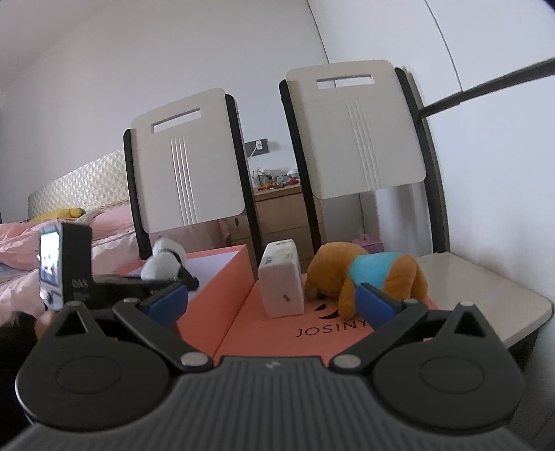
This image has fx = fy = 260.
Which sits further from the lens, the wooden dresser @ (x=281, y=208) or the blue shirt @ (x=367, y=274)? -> The wooden dresser
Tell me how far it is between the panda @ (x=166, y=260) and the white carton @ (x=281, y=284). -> 167 mm
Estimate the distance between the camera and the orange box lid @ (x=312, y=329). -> 314 mm
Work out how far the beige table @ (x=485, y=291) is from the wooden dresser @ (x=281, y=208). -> 815 mm
